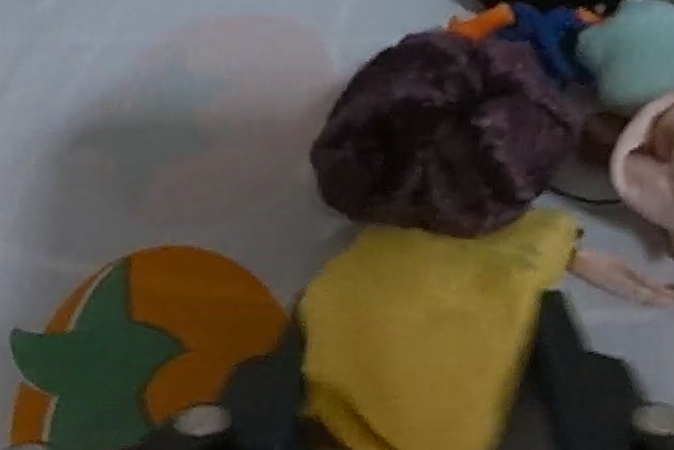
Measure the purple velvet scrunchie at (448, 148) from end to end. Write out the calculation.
True size ≈ 5.1 cm
Edge pixels: (364, 64), (519, 216)
Size in the image = √((519 − 364)² + (216 − 64)²) = 217 px
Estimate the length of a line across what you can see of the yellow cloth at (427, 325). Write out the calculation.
True size ≈ 4.6 cm
Edge pixels: (314, 277), (525, 367)
Size in the image = √((525 − 314)² + (367 − 277)²) = 229 px
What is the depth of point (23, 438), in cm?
10.7
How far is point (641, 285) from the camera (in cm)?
13.8
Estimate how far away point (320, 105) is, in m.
0.179
